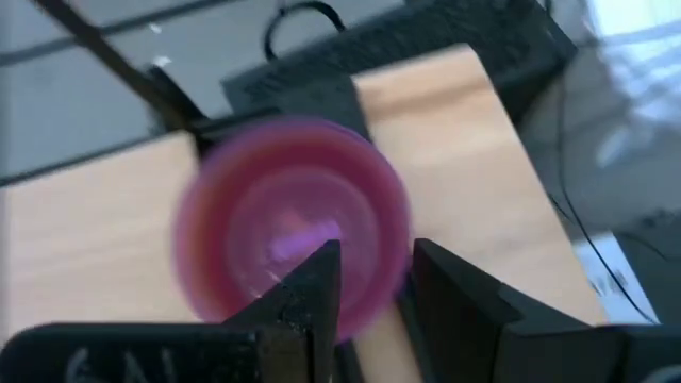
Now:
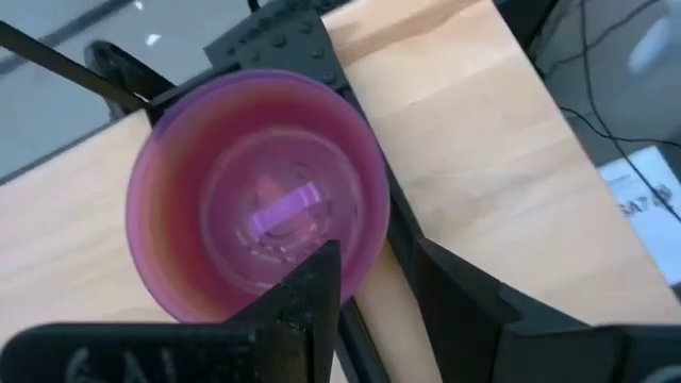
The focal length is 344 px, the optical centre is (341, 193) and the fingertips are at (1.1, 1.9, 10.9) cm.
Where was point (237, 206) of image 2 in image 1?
[262, 231]
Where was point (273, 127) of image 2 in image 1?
[306, 166]
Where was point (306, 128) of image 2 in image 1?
[335, 171]
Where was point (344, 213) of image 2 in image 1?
[361, 251]
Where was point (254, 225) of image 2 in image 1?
[275, 250]
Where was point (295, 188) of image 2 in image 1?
[316, 223]
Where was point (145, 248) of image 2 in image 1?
[181, 255]
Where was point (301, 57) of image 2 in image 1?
[335, 111]
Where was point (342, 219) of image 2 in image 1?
[355, 258]
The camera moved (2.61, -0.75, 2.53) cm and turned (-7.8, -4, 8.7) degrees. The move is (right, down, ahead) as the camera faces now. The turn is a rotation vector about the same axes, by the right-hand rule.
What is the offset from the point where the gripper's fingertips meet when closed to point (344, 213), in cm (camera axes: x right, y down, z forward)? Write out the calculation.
Same point in image 1: (361, 251)
Lens distortion: small
Corrected for the turn = (361, 251) rotated by (7.8, 4, -8.7) degrees = (390, 199)
Parallax in x = 390 - 344 = 46 px
Pixels from centre = 390 - 341 = 49 px
Depth = (focal length * move right - pixels from centre * move ahead) / parallax = (344 * 2.61 - 49 * 2.53) / 46 = (897.84 - 123.97) / 46 = 773.87 / 46 = 16.8 cm
Right of the camera = (x - centre x) * depth / focal length = (344 - 341) * 16.8 / 344 = 0.1 cm
Down from the camera = (y - centre y) * depth / focal length = (213 - 193) * 16.8 / 344 = 1.0 cm
Offset = (right, down, depth) - fingertips = (0.1, 1.0, 16.8) - (1.1, 1.9, 10.9) = (-1.0, -0.9, 5.9) cm
Between the fingers? no
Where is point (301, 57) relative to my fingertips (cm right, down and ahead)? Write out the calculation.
Same point in image 1: (335, 111)
Lens distortion: small
Corrected for the turn = (335, 111) rotated by (7.8, 4, -8.7) degrees = (343, 60)
Parallax in x = 343 - 301 = 42 px
Pixels from centre = 343 - 341 = 2 px
Depth = (focal length * move right - pixels from centre * move ahead) / parallax = (344 * 2.61 - 2 * 2.53) / 42 = (897.84 - 5.06) / 42 = 892.78 / 42 = 21.3 cm
Right of the camera = (x - centre x) * depth / focal length = (301 - 341) * 21.3 / 344 = -2.5 cm
Down from the camera = (y - centre y) * depth / focal length = (57 - 193) * 21.3 / 344 = -8.4 cm
Offset = (right, down, depth) - fingertips = (-2.5, -8.4, 21.3) - (1.1, 1.9, 10.9) = (-3.6, -10.3, 10.4) cm
Between the fingers? no
